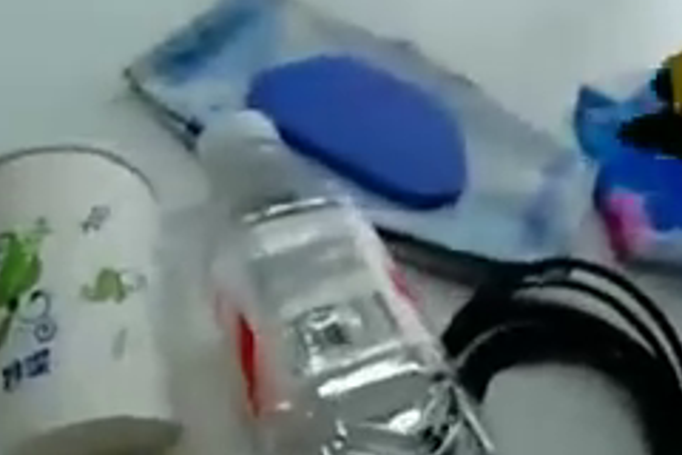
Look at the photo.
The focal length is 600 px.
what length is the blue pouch It measures roughly 4.3in.
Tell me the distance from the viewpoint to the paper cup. Close to 5.1in.
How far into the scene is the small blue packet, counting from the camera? About 11.2in.
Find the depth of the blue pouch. Approximately 10.6in.
